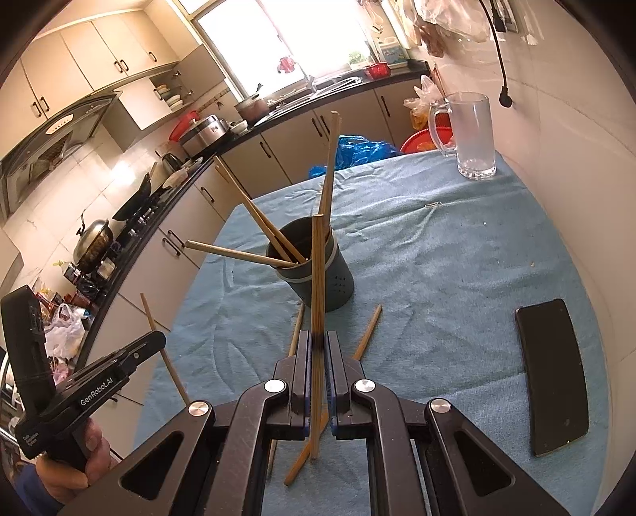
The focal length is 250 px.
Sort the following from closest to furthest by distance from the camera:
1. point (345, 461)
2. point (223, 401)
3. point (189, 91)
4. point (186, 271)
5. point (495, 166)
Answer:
point (345, 461), point (223, 401), point (495, 166), point (186, 271), point (189, 91)

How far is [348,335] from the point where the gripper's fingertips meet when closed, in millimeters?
163

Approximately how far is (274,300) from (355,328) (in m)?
0.144

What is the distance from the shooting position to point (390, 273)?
31.3cm

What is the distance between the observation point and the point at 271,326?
0.343 m

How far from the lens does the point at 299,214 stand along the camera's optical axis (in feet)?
1.641

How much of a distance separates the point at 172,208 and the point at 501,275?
1.344 meters

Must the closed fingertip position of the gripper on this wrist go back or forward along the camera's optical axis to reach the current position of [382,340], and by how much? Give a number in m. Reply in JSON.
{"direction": "forward", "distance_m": 0.131}

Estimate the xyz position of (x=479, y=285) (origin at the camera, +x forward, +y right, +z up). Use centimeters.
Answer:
(24.2, 19.7, -1.4)

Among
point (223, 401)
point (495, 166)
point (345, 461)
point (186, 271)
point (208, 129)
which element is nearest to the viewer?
point (345, 461)

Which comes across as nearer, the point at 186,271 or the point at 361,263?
the point at 361,263

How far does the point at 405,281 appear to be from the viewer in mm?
295

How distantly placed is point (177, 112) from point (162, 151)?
0.367m

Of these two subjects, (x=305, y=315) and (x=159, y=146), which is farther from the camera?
(x=159, y=146)

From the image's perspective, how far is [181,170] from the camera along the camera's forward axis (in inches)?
51.79

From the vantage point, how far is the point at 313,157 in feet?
4.651

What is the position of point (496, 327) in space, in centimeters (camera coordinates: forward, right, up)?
(20.4, 19.7, -5.7)

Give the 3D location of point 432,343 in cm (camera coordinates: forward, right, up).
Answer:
(23.1, 12.7, -7.4)

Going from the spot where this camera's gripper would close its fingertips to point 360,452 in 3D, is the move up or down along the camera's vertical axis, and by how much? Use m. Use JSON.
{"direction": "down", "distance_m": 0.138}

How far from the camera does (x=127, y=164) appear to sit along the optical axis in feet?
4.123

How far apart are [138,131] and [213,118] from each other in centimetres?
54.3

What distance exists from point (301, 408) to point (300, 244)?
0.817ft

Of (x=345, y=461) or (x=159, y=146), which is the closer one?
(x=345, y=461)

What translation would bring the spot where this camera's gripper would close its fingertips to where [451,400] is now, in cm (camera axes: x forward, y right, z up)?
(5.6, 13.2, -8.5)

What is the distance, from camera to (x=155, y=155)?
147.8 centimetres

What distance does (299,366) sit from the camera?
0.091 m

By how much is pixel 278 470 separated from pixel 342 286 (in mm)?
235
